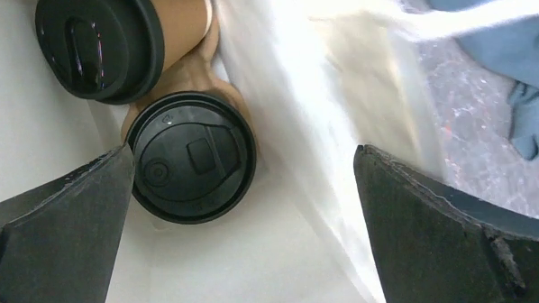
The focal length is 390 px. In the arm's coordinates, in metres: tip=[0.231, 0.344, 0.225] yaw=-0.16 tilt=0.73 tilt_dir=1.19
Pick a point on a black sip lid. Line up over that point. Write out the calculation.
Black sip lid: pixel (189, 139)
Going straight down, the gripper lands at: (213, 106)
Offset right in the image ≈ -0.016 m
Offset up in the image ≈ -0.020 m
Image right, in the arm's axes = (cos(yaw), sin(yaw)) = (cos(-0.16), sin(-0.16)) = (0.987, -0.159)
Image up, in the arm's axes = (-sin(yaw), cos(yaw)) = (0.159, 0.987)
Move = offset right × image right + offset up × image up = -0.016 × (0.987, -0.159) + (-0.020) × (0.159, 0.987) = (-0.019, -0.017) m
Target = tip + move = (0.231, 0.344) + (-0.019, -0.017) = (0.212, 0.327) m
Length of the move = √((-0.019)² + (-0.017)²) = 0.025 m
Lined up before the move (within 0.02 m)? 0.025 ≥ 0.02, so no
